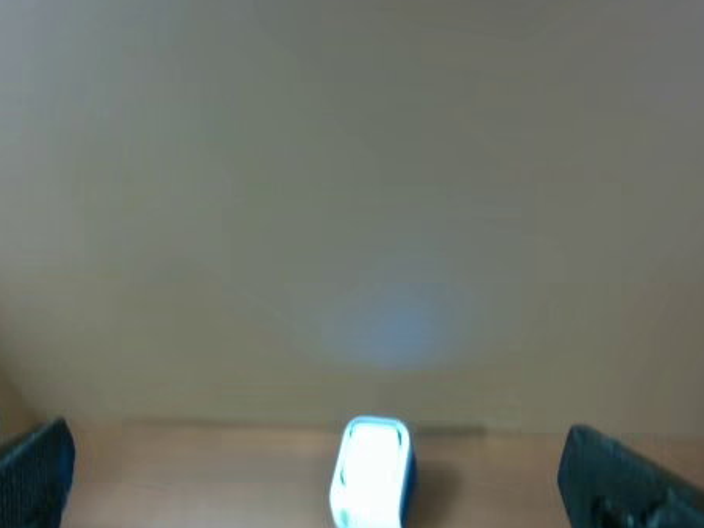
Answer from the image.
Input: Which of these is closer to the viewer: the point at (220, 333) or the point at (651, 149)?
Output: The point at (651, 149).
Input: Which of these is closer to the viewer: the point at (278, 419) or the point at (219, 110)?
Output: The point at (219, 110).
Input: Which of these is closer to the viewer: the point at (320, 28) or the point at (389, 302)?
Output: The point at (320, 28).
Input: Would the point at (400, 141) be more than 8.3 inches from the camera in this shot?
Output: Yes.
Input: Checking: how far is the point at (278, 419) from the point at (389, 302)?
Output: 12.6 inches.
